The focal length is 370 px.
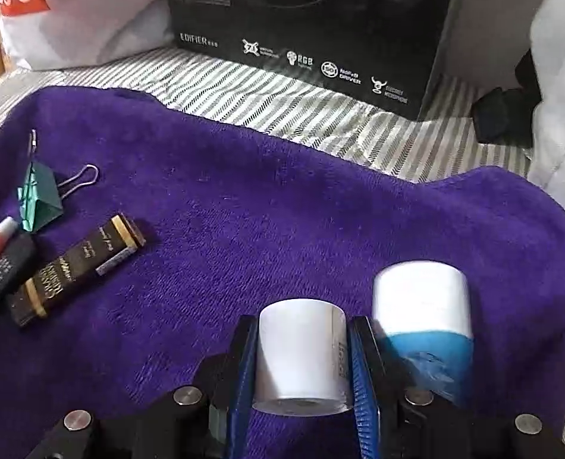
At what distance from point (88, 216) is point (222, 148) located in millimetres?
84

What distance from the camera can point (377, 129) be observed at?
21.8 centimetres

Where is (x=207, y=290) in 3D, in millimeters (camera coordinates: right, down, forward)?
(-32, 26, 153)

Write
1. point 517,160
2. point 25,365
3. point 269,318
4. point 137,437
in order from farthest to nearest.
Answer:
point 517,160 → point 25,365 → point 269,318 → point 137,437

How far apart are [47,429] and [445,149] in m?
0.261

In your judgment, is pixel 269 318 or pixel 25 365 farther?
pixel 25 365

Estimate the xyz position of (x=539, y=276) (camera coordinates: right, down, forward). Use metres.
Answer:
(0.102, 0.019, 0.119)

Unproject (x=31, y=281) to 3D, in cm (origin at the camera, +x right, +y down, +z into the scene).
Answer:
(-12.2, 2.4, 14.5)

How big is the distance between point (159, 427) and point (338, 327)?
0.196 feet

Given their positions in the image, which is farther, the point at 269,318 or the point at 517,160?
the point at 517,160

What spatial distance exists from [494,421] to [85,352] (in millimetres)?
153

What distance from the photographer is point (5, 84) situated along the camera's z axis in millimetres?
291

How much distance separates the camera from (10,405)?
0.120 meters

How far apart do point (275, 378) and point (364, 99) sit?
196mm

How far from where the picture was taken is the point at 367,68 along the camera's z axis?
21.2cm

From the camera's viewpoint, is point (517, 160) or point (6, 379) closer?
point (6, 379)

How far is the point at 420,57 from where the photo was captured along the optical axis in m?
0.186

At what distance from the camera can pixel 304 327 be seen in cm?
10.2

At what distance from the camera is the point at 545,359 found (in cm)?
10.5

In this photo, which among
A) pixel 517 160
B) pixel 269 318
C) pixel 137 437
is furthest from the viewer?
pixel 517 160

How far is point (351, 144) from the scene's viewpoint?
0.210 meters

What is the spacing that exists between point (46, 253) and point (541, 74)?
29.2cm

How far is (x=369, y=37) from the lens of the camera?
0.193 m
